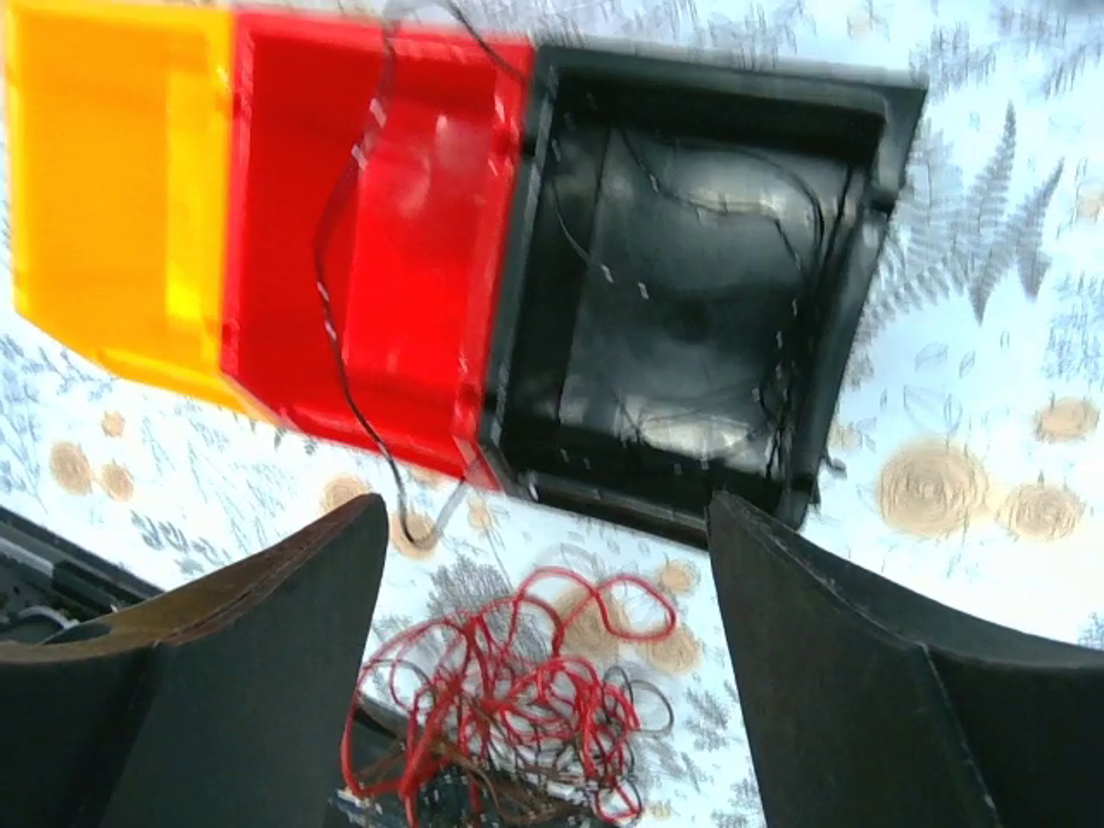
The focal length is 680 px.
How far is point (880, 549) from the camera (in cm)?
29.5
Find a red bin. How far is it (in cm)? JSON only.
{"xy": [416, 249], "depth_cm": 32.9}
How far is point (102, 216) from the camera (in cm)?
33.6
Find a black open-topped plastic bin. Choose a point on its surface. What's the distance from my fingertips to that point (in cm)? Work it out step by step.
Where the fingertips would meet: pixel (546, 509), depth ≈ 14.9 cm
Black open-topped plastic bin: pixel (702, 206), depth ≈ 28.4 cm
Ahead = object depth - fingertip depth = 28.4 - 14.9 = 13.5 cm
Right of the fingertips ≈ 6.4 cm
Down from the fingertips ≈ -11.0 cm
Distance = √(ahead² + right² + down²) = √(13.5² + 6.4² + (-11.0)²) = 18.6 cm
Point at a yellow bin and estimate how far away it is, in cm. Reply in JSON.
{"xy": [121, 94], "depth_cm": 32.8}
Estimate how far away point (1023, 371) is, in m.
0.26
